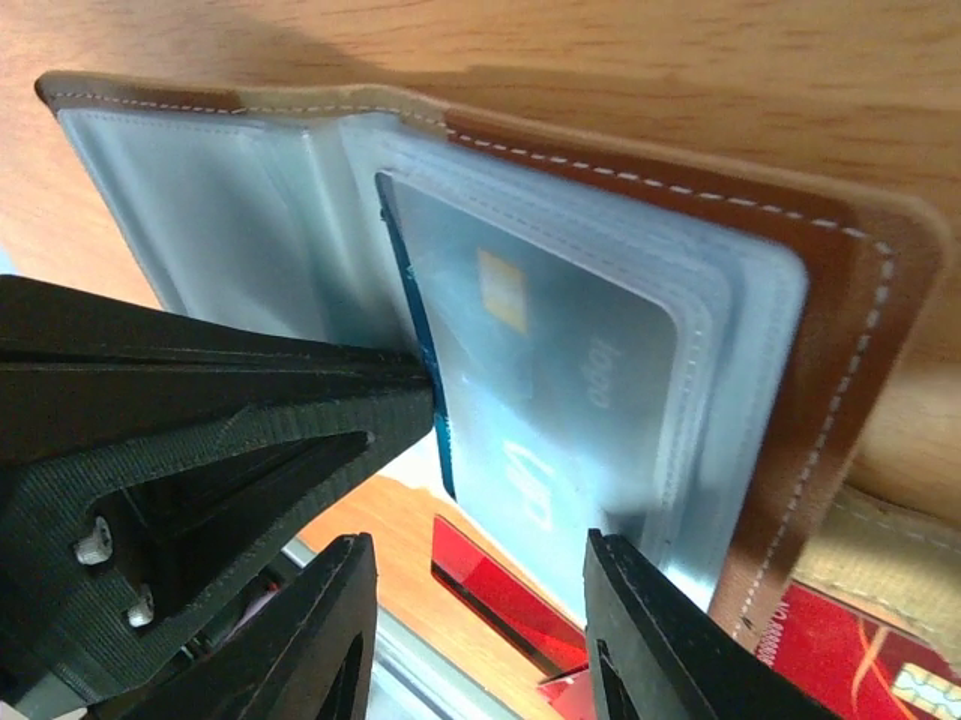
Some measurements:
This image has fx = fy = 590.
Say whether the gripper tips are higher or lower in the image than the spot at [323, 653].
Higher.
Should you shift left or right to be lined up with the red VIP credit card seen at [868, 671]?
Right.
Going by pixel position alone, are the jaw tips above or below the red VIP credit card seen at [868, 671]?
Above.
